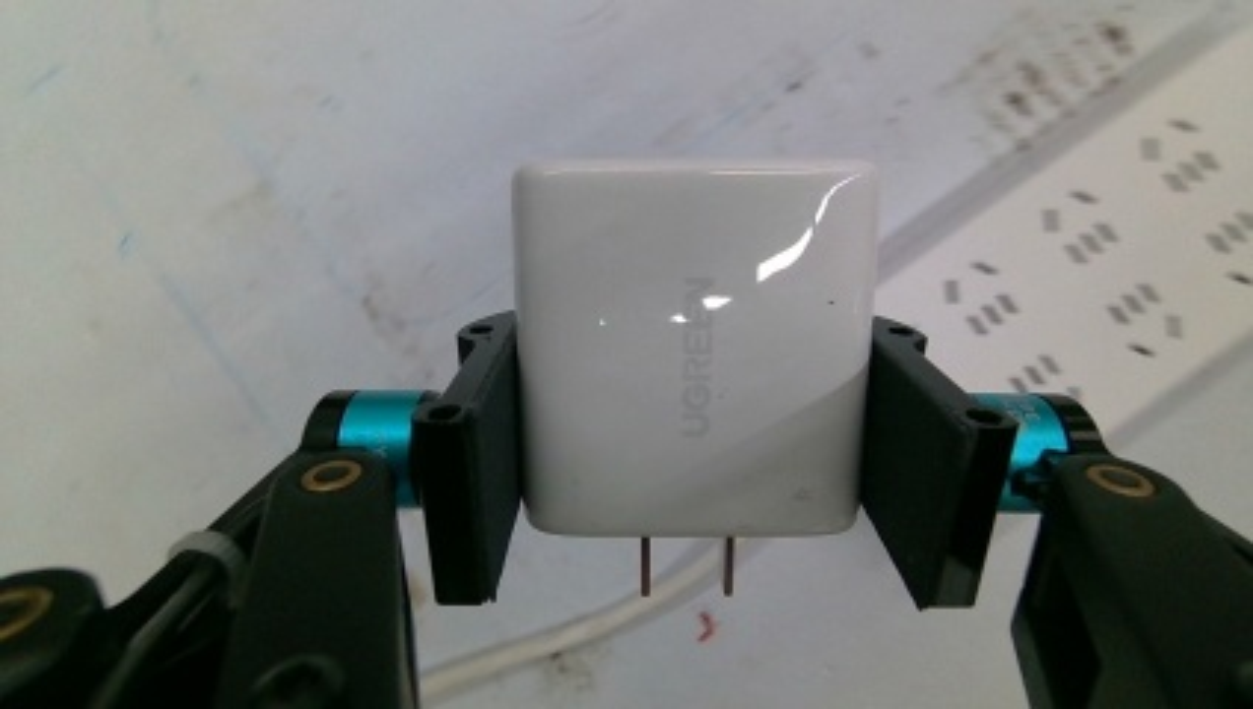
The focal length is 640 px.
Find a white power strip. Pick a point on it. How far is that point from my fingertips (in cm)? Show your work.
Where the fingertips would meet: at (684, 366), depth ≈ 11.2 cm
White power strip: at (1121, 223), depth ≈ 21.4 cm
Forward = object depth − fingertip depth = 21.4 − 11.2 = 10.2 cm
Right of the fingertips ≈ 15.7 cm
Down from the fingertips ≈ -4.6 cm
Distance = √(forward² + right² + down²) = √(10.2² + 15.7² + (-4.6)²) = 19.3 cm
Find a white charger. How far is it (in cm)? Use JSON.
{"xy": [692, 347], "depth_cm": 8.8}
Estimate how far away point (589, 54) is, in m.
0.240
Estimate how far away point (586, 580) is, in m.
0.239
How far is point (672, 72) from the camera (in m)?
0.241
